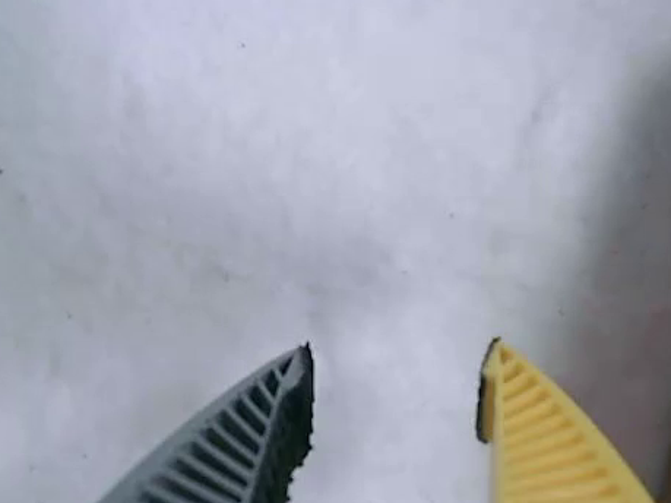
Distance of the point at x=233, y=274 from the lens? 15.4 cm
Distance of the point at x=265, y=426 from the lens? 10.8 cm
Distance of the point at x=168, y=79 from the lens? 15.6 cm
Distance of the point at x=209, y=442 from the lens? 10.1 cm
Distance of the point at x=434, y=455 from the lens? 15.1 cm
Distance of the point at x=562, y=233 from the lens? 15.0 cm
